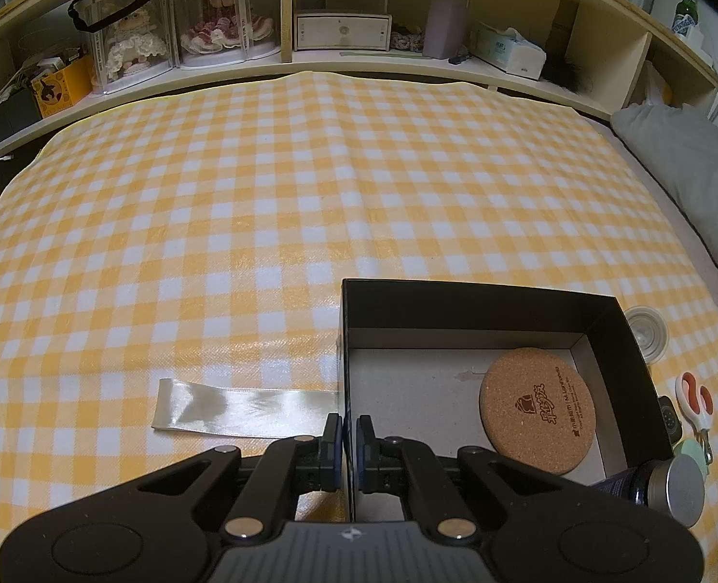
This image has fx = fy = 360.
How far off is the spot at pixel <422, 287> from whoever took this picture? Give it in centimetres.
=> 19.8 cm
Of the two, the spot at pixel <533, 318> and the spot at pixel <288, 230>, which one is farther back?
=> the spot at pixel <288, 230>
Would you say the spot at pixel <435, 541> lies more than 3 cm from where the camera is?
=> yes
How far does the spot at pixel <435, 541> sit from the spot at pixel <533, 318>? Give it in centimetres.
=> 20.2 cm
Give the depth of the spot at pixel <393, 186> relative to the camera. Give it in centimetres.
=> 34.5 cm
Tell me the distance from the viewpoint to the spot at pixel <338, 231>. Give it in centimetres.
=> 30.1 cm
